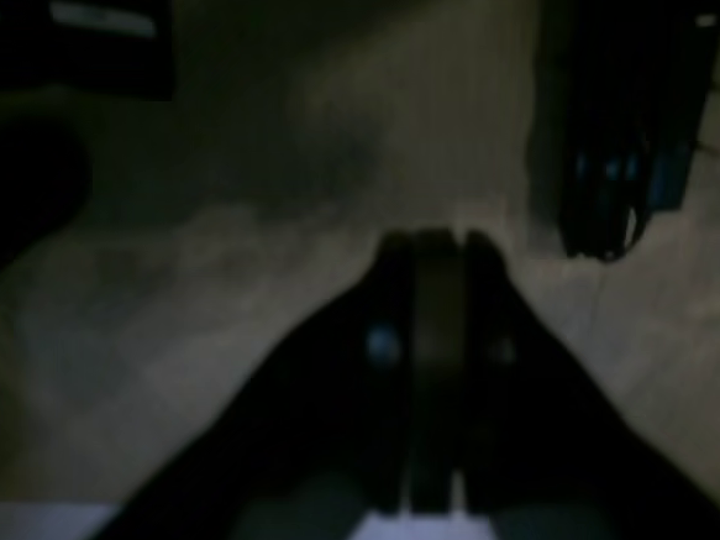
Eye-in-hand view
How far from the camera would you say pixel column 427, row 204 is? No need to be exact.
28 in
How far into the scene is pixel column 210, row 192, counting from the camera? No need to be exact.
29 in
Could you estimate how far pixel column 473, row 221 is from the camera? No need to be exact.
28 in
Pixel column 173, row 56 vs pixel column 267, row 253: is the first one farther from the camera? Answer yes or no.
No
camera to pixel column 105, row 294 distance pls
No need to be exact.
34 in
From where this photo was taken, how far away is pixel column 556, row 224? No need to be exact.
28 in
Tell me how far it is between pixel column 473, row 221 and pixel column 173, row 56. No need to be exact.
13 in
